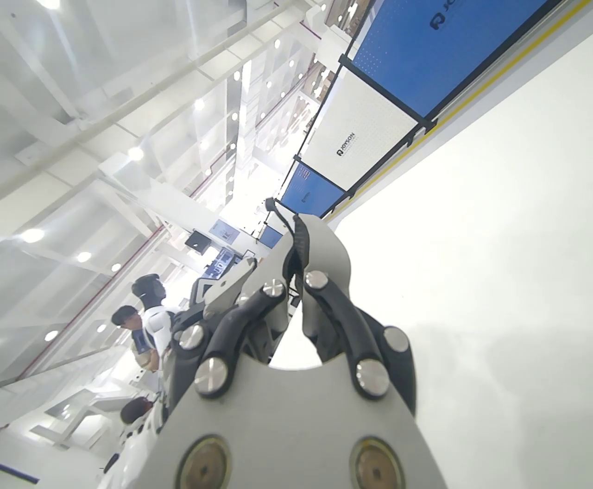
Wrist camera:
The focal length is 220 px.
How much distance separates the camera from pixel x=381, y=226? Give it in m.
around 0.417 metres

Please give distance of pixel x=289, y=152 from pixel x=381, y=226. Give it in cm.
around 780.8 centimetres

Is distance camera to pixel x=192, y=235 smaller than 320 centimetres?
no

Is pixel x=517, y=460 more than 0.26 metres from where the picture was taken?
no

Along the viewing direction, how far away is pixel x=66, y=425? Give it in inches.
around 168.6 inches

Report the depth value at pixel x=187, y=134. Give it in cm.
around 616.1 centimetres

